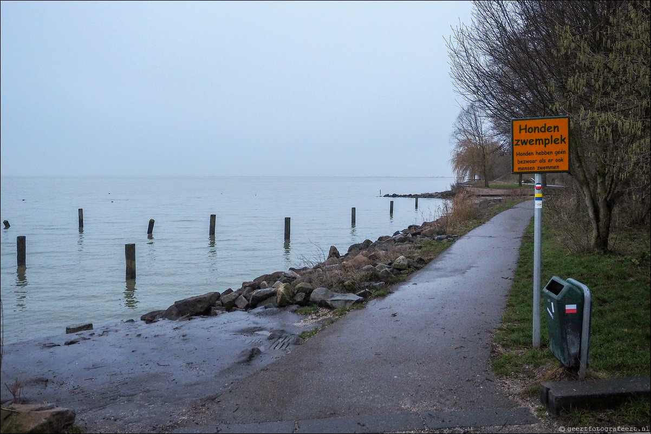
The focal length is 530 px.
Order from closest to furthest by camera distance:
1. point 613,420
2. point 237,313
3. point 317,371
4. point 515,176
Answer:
point 613,420 < point 317,371 < point 237,313 < point 515,176

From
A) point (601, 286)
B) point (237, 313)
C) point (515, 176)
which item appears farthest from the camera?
point (515, 176)

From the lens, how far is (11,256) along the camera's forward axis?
73.4 ft

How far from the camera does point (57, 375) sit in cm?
694

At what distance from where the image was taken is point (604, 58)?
21.9ft

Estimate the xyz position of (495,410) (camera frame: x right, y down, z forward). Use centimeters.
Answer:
(152, 173, 471)

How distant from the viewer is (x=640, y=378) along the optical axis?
187 inches

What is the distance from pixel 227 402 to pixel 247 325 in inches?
151

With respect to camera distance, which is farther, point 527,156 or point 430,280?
point 430,280

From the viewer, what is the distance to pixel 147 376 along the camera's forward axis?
6457 mm

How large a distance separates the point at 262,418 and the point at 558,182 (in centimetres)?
1820

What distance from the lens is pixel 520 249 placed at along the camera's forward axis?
14227 millimetres

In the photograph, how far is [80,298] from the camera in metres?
15.0

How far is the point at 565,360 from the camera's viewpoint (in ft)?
16.0

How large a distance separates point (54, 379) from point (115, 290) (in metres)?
10.0

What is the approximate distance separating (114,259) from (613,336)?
67.6 feet

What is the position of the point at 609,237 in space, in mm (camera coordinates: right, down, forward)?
(6573, 482, 12211)

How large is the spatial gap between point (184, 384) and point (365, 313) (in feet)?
11.0

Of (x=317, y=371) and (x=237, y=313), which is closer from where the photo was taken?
(x=317, y=371)

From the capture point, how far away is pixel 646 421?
4.30m

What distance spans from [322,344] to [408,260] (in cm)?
625

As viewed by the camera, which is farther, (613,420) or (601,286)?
(601,286)

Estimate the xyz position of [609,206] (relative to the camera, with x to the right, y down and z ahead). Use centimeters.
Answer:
(571, -20, 1061)
